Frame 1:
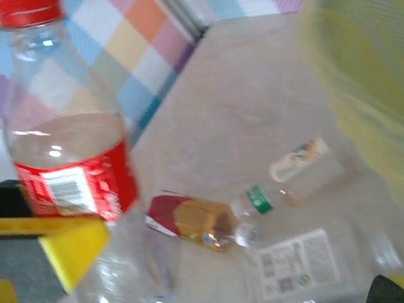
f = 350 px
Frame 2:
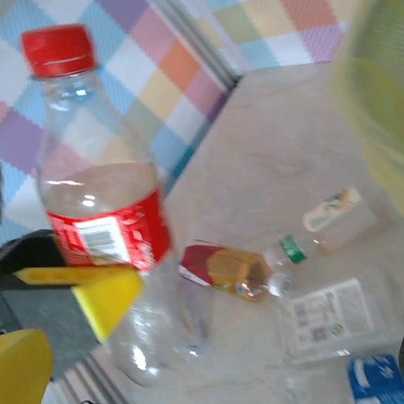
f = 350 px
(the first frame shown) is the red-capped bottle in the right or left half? Left
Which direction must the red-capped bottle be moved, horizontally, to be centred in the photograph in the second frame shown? Right
